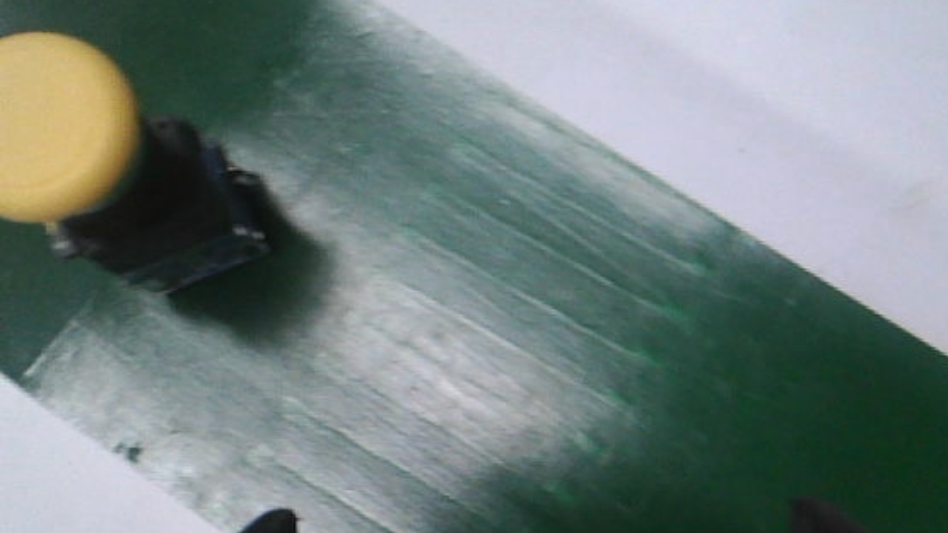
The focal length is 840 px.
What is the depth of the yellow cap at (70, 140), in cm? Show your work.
Actual size: about 3.1 cm
Edges: (70, 38), (70, 214)
Size in the image = 214 - 38 = 176 px
Distance = focal length * actual size / size in the image = 840 * 3.1 / 176 = 14.8 cm
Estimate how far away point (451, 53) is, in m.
0.242
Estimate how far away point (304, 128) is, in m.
0.240
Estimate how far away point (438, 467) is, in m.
0.222
